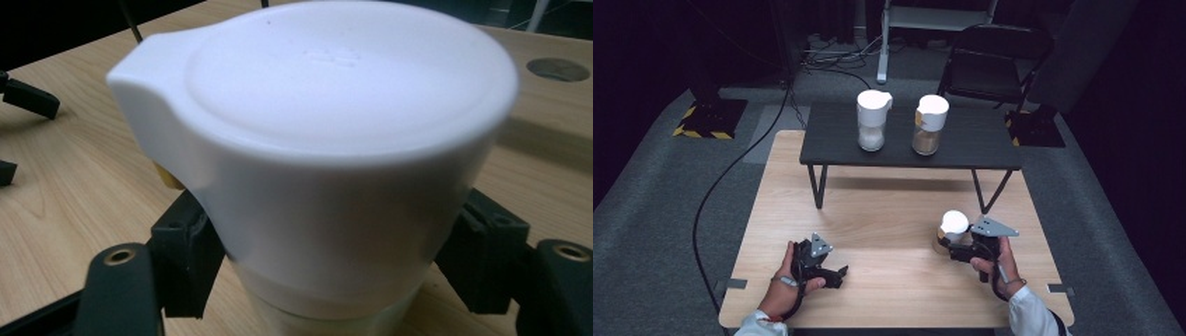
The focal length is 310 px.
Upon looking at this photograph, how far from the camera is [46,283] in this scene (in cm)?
16.2

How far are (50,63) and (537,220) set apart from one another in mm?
505

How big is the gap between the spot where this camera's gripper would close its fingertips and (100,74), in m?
0.34

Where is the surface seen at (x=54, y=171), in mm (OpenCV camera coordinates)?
(-184, 3, 229)

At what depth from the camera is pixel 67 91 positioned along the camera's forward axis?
31.6cm

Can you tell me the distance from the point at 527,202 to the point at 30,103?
389 millimetres

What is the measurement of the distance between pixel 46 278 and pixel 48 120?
0.18 meters

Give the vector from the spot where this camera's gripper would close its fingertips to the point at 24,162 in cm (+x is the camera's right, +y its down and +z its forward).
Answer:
(-22.3, -1.0, 12.6)

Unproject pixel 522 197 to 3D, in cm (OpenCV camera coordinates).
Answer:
(13.2, 1.7, 17.6)

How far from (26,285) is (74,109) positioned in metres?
0.18

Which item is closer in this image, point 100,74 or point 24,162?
point 24,162

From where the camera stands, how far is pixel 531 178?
0.18 meters

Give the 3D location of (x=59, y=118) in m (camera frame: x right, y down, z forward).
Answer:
(-0.219, -0.046, 0.279)

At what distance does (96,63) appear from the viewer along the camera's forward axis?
0.36 meters

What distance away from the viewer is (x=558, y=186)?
0.18 metres

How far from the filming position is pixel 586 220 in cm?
16.2

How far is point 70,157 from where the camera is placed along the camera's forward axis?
239mm

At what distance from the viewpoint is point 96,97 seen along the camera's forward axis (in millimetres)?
301

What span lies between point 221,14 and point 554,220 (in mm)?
450

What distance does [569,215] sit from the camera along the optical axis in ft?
0.54

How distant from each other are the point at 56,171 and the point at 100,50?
0.782 ft
